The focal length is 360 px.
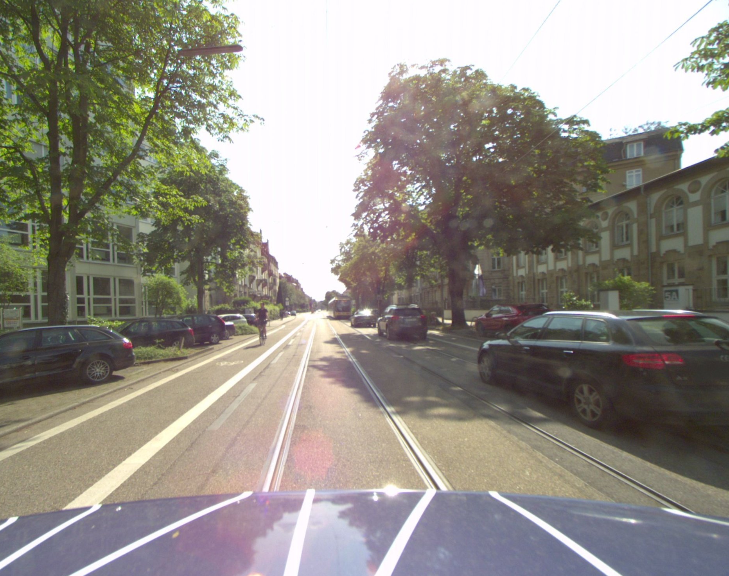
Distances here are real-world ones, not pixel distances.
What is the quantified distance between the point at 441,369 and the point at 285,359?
517 cm

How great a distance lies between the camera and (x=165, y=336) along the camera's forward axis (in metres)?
13.1

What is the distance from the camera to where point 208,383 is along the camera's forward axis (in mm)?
7943

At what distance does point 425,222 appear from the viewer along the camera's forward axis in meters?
25.9

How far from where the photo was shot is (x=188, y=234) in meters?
18.5

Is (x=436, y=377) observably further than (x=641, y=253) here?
No

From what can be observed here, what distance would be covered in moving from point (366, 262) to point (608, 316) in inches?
1393

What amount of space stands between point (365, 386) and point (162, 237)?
16782mm

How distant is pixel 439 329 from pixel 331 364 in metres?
15.5

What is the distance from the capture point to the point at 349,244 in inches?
2741

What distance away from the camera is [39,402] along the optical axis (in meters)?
6.22

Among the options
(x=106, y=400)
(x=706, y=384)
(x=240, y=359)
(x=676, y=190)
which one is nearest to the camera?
(x=706, y=384)

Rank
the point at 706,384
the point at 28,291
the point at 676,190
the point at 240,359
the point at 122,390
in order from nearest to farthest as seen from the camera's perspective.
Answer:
the point at 706,384 < the point at 122,390 < the point at 240,359 < the point at 28,291 < the point at 676,190

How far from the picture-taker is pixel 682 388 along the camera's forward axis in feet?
12.2

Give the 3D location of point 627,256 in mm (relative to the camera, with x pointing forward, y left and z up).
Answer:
(24869, -15786, 1832)

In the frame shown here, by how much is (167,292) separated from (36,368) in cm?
2203

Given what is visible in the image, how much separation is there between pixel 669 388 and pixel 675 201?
23.6m

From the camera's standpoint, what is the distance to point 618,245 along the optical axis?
2571 cm

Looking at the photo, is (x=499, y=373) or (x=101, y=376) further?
(x=101, y=376)

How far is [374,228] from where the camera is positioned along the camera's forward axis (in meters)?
28.4

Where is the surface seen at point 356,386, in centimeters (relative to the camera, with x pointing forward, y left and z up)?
(758, 24, -212)

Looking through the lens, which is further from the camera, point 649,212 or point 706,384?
point 649,212

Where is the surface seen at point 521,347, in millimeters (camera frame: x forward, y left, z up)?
(6103, -2437, -973)
